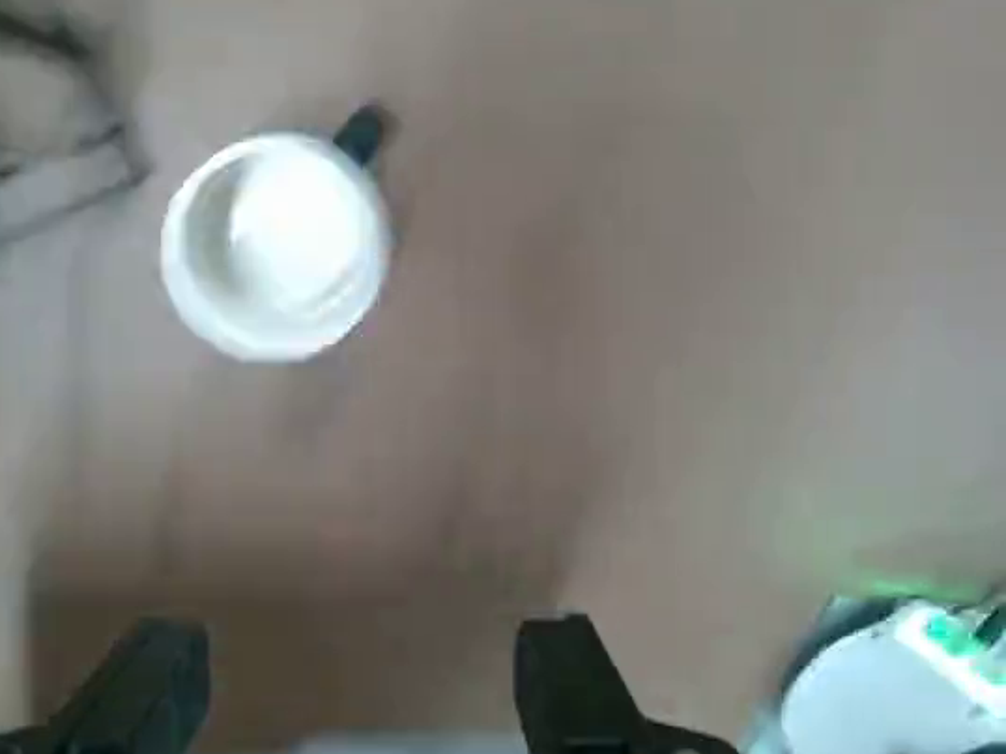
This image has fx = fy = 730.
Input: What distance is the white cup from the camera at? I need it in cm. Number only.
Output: 39.3
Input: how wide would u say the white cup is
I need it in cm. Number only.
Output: 9.8
